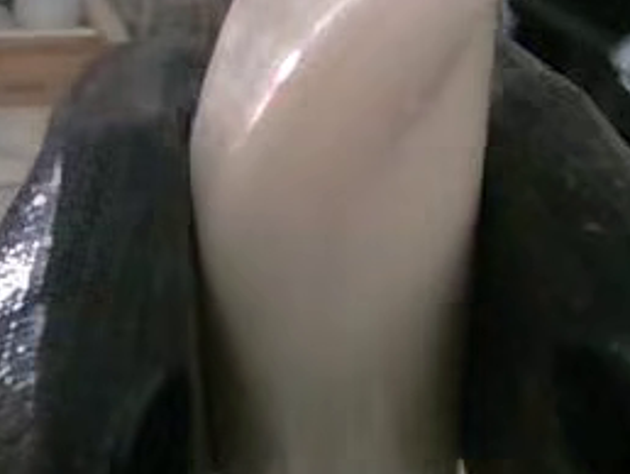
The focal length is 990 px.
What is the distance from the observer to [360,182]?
0.206 ft

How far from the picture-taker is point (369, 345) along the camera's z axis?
70mm

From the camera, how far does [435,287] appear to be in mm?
69

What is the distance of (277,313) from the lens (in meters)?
0.069

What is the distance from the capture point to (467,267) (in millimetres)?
70

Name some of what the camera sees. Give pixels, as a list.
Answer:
- curved cream dustpan handle (387,86)

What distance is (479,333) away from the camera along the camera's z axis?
7.2cm

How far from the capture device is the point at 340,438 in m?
0.075
